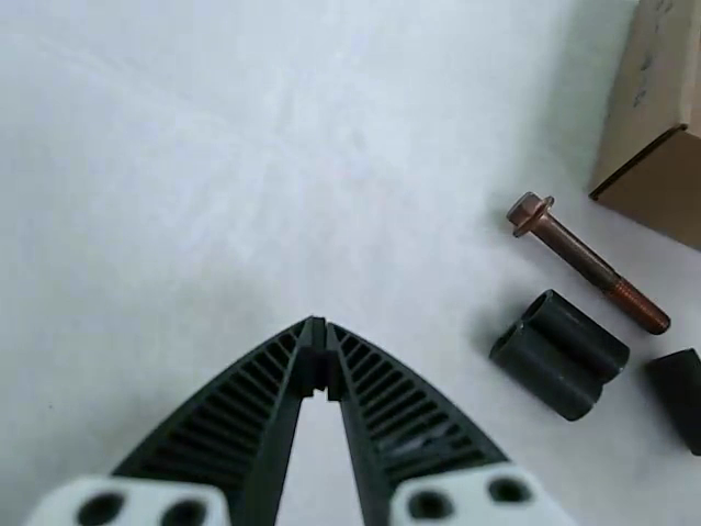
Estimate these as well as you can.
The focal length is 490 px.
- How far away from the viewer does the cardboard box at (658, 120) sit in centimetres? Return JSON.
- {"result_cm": 18.1}
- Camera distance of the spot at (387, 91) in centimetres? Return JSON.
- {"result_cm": 21.8}
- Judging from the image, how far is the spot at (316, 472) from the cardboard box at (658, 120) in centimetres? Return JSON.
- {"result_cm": 17.2}
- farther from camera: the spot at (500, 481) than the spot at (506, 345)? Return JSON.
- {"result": false}
